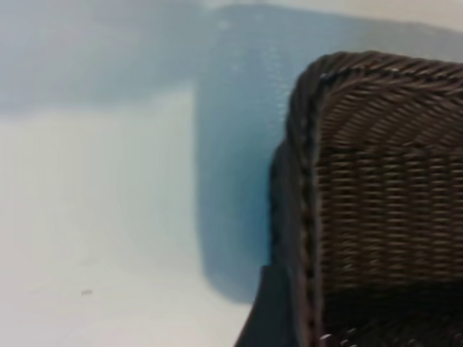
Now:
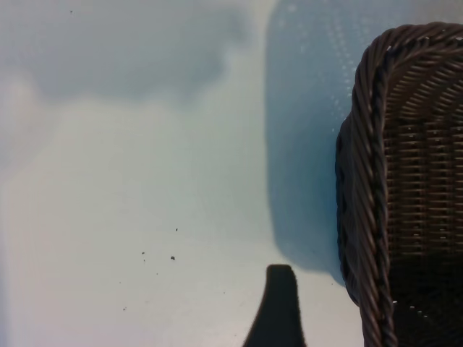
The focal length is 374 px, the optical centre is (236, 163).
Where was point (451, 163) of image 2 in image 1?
[382, 193]
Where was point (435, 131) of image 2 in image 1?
[366, 161]
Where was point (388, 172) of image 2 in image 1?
[321, 202]
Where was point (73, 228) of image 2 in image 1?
out of view
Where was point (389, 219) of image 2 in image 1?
[321, 254]
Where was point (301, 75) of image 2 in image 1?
[233, 97]
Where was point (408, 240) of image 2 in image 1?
[340, 272]
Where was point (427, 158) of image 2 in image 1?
[359, 188]
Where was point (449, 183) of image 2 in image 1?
[380, 214]
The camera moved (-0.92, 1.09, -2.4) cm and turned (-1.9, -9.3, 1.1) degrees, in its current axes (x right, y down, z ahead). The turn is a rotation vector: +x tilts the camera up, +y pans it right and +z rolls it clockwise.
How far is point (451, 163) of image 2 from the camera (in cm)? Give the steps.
Same point in image 1: (382, 193)
Lens distortion: small
Corrected for the turn = (382, 193) rotated by (1.9, 9.3, -1.1) degrees = (457, 179)
Disparity in y = 179 - 163 = 16 px
Pixels from centre = 179 - 163 = 16 px
Depth = (focal length × move down - pixels from centre × move ahead) / disparity = (374 × 1.09 - 16 × (-2.4)) / 16 = (407.66 - (-38.4)) / 16 = 446.06 / 16 = 27.9 cm
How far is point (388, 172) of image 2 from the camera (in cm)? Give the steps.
Same point in image 1: (321, 202)
Lens distortion: small
Corrected for the turn = (321, 202) rotated by (1.9, 9.3, -1.1) degrees = (388, 189)
Disparity in y = 189 - 172 = 17 px
Pixels from centre = 189 - 163 = 26 px
Depth = (focal length × move down - pixels from centre × move ahead) / disparity = (374 × 1.09 - 26 × (-2.4)) / 17 = (407.66 - (-62.4)) / 17 = 470.06 / 17 = 27.7 cm
